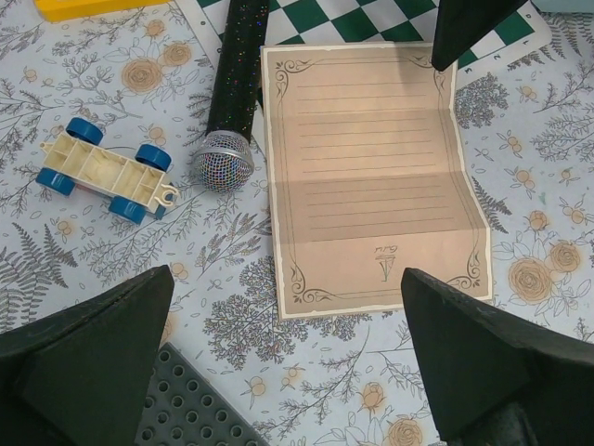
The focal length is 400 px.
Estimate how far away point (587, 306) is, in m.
0.347
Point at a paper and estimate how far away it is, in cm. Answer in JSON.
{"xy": [375, 208], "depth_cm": 36.0}
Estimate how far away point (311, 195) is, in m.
0.362
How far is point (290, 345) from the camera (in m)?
0.330
